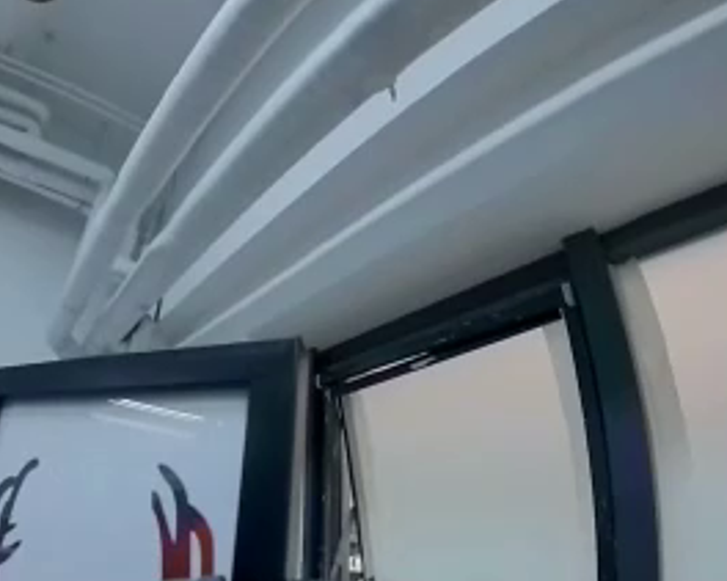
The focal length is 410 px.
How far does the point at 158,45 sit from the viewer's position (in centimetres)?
187.6

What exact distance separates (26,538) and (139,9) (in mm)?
2367

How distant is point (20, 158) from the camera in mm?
1624

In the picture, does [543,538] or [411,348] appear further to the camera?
[411,348]

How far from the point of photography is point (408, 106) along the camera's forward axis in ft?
2.975

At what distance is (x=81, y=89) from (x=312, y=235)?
5.457 feet

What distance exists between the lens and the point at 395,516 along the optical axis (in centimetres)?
118.9

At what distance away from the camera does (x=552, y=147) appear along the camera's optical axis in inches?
31.93

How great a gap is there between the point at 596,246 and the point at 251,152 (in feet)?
2.631

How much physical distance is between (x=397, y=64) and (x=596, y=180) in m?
0.442

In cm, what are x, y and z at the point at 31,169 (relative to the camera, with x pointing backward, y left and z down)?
(-166.5, 157.2, -69.1)

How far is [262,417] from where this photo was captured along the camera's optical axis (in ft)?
0.383

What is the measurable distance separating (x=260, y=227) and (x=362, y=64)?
576 mm

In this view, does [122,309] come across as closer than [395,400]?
No

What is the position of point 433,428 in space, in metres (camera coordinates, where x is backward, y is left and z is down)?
(-1.197, -0.217, 0.396)

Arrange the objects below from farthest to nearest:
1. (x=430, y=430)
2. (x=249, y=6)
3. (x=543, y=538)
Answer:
(x=430, y=430)
(x=543, y=538)
(x=249, y=6)

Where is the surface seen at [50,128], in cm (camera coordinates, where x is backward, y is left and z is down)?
(-182.9, 158.6, -96.5)

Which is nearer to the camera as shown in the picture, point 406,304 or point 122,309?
point 406,304

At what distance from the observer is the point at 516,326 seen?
3.387ft

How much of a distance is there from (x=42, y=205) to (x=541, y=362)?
2.475m

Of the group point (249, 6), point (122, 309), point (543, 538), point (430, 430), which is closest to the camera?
point (249, 6)

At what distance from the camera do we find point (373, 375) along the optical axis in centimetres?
127.9

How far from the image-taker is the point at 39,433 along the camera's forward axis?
11.5 centimetres
